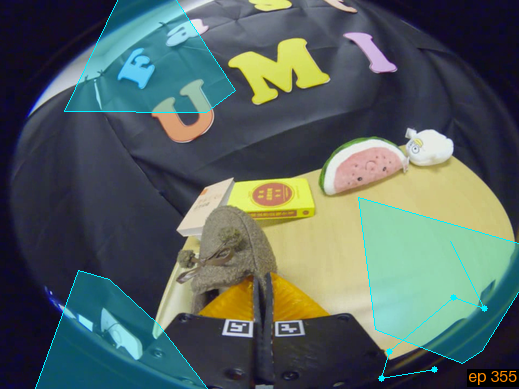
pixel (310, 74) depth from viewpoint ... 53 cm.
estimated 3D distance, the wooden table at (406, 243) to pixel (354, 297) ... 18 cm.
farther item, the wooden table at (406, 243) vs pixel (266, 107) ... Pixel (266, 107).
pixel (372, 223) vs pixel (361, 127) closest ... Pixel (372, 223).
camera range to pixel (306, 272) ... 36 cm.
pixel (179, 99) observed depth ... 65 cm.
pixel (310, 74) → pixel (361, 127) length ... 36 cm.
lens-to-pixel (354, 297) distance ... 24 cm.
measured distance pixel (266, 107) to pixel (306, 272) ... 71 cm.
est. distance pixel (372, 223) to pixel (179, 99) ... 96 cm.
